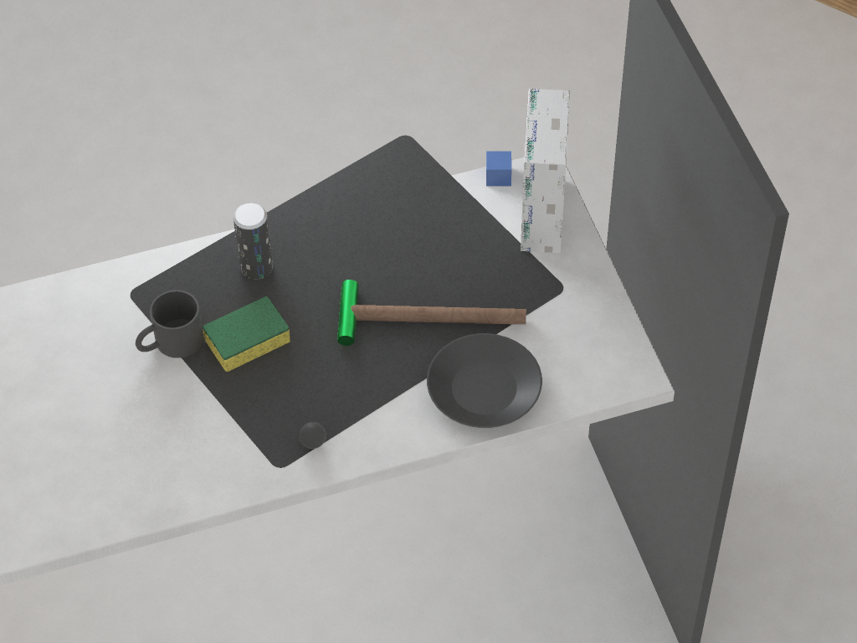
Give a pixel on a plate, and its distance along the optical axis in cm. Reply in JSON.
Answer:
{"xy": [484, 380], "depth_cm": 304.1}

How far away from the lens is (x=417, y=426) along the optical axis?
299.7cm

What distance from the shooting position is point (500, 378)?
3043 mm

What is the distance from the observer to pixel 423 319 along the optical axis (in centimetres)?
309.8

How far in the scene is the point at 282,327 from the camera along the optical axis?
10.053 feet

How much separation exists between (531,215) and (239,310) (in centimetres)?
48.3

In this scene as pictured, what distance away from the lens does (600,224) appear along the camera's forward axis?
4.45m

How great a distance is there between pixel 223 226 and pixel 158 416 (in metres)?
1.50

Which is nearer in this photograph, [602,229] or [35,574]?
[35,574]

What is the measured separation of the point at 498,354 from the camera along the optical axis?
3064 mm

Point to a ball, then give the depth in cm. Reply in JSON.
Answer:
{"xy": [312, 435], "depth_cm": 294.5}

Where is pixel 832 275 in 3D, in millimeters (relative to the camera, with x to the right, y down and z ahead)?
(889, -100, 4359)

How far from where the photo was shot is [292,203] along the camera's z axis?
326.5 cm

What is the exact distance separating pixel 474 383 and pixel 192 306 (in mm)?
457

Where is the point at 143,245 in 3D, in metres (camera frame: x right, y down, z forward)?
(-0.638, -0.170, 4.434)

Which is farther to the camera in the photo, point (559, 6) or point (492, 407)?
point (559, 6)

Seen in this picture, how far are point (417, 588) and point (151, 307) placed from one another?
1.10m

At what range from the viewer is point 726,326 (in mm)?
3064

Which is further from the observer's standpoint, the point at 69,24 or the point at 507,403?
the point at 69,24
